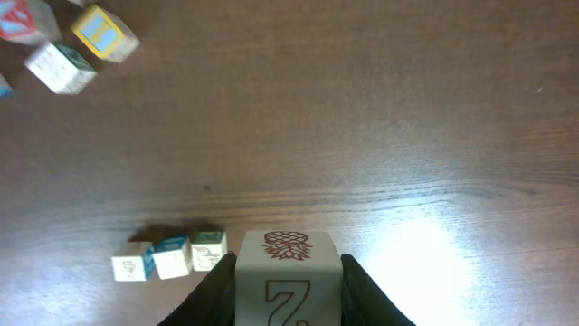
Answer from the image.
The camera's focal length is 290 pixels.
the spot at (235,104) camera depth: 29.1 cm.
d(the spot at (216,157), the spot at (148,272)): 13.7 cm.
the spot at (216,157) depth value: 30.2 cm.
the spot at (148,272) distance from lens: 30.0 cm.
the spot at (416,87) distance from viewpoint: 29.6 cm.
